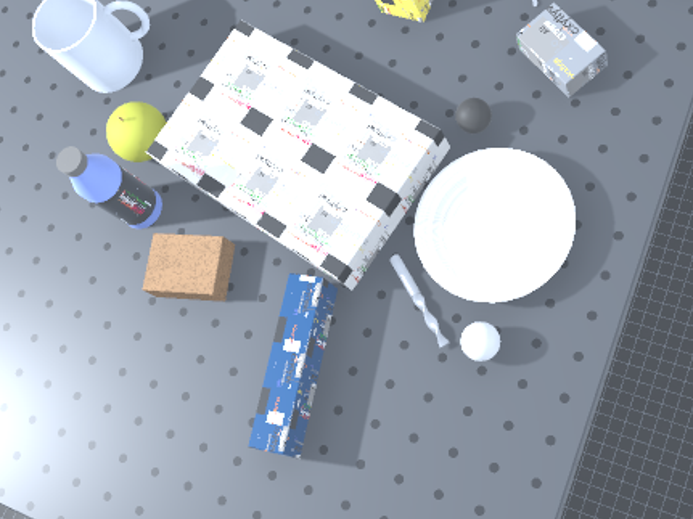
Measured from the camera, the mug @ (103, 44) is 117 centimetres away.
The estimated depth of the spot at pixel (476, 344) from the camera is 96 centimetres.
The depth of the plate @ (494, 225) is 103 centimetres.
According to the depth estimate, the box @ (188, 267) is 110 centimetres from the camera.
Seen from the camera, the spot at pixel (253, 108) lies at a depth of 111 centimetres.
